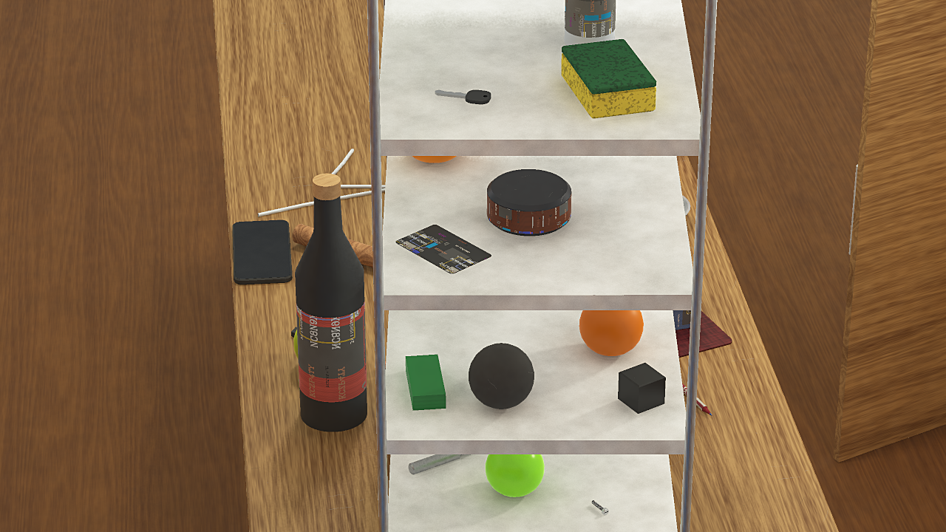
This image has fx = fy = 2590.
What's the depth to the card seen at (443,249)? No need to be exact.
2.6 meters
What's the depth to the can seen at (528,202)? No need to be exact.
2.6 meters
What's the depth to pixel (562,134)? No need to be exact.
2.4 meters
